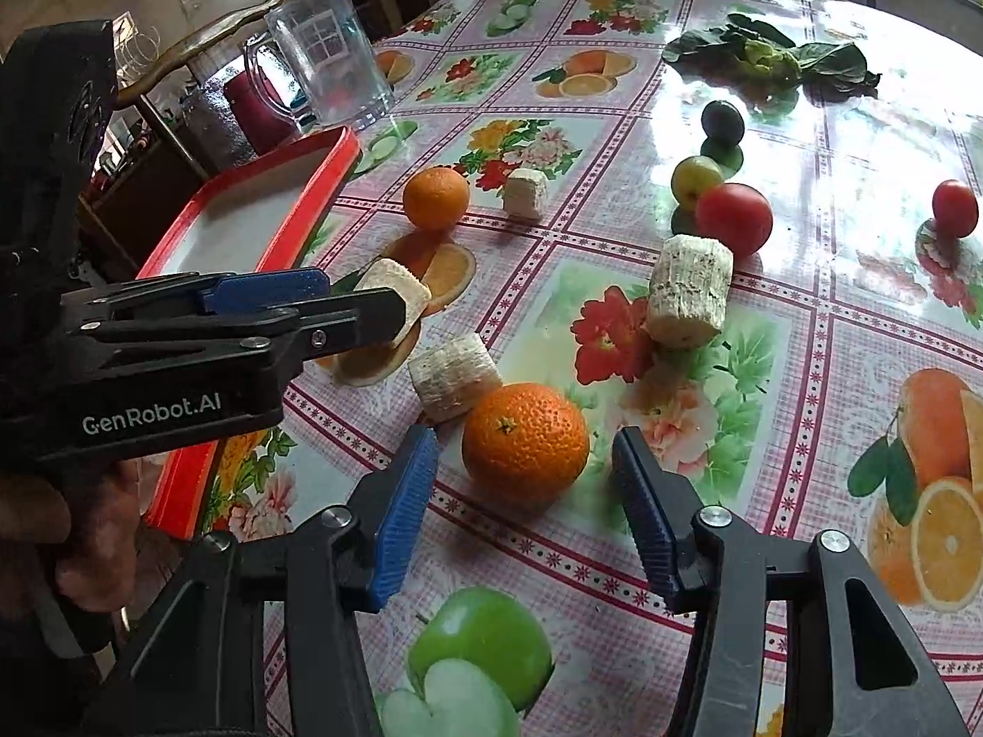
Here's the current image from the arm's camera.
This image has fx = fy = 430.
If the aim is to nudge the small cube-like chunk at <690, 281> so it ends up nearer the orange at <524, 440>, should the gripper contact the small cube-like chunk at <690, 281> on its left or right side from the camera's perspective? right
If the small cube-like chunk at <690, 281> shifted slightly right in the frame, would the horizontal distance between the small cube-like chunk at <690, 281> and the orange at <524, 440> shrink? no
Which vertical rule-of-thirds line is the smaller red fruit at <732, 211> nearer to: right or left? right
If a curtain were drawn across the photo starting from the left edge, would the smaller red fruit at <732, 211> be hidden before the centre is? no
